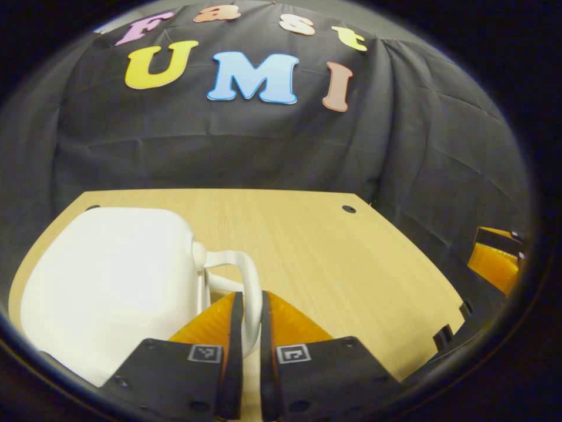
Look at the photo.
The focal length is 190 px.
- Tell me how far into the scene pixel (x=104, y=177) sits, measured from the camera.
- 0.677 metres.
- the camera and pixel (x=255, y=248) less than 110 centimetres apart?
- Yes.
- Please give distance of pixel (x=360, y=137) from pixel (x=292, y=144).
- 0.425 metres.
